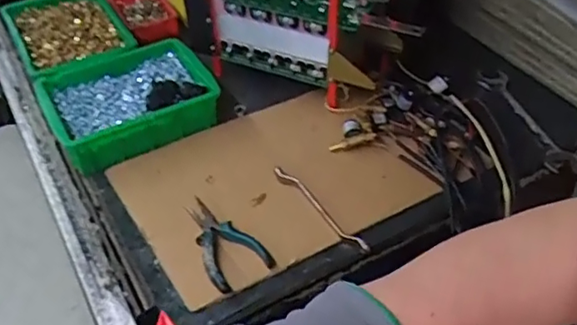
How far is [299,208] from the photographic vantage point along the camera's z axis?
2.587 ft

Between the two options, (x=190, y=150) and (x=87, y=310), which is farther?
(x=190, y=150)

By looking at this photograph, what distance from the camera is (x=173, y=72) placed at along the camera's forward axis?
0.929 meters

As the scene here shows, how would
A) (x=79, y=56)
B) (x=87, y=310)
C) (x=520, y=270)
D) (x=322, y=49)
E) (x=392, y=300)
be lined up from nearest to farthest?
(x=392, y=300)
(x=520, y=270)
(x=87, y=310)
(x=322, y=49)
(x=79, y=56)

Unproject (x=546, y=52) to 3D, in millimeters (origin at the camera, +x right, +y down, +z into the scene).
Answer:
(385, -165, 893)

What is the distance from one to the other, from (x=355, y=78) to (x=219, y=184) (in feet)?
0.817

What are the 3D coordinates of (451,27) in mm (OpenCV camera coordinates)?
(263, -219, 964)

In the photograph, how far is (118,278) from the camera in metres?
0.744

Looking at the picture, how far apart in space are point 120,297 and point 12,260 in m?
0.156

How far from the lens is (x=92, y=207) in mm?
814

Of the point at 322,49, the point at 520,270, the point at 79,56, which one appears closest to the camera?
the point at 520,270

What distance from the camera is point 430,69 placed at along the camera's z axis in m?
0.970

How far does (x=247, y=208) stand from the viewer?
0.810 m

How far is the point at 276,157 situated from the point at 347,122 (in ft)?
0.377

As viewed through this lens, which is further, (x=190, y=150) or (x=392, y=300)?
(x=190, y=150)

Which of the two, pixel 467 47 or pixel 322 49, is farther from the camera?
pixel 467 47

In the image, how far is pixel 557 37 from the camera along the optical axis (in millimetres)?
867

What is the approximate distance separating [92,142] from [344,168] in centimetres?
35.1

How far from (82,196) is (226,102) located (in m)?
0.251

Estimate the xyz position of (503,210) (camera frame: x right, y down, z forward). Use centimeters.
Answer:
(30.2, 6.7, 84.1)

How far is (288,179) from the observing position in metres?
0.811

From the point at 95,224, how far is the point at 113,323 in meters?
0.151

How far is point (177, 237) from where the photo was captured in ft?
2.500
